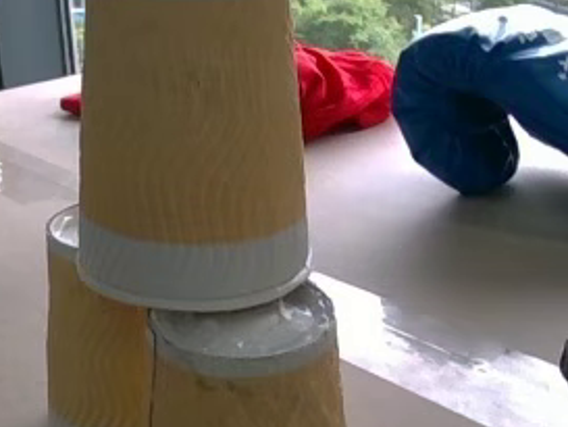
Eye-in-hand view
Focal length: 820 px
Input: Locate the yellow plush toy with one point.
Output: I don't see a yellow plush toy.
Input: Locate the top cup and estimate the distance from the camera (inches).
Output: (188,128), 7 inches
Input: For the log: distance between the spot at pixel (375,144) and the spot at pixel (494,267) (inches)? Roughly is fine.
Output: It's about 9 inches.
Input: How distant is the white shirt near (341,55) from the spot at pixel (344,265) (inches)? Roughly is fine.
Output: No white shirt in view, so I can't say.
